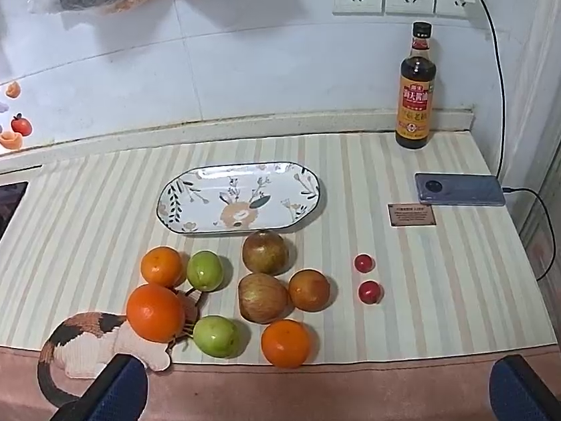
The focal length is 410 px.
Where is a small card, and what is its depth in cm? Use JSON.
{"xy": [404, 215], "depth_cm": 65.6}
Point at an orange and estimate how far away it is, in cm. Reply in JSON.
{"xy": [285, 341], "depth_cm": 48.0}
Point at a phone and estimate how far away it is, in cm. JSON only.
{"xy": [434, 187], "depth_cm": 68.4}
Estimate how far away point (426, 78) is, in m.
0.646
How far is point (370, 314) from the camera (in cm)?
54.6
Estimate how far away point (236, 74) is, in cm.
70.5
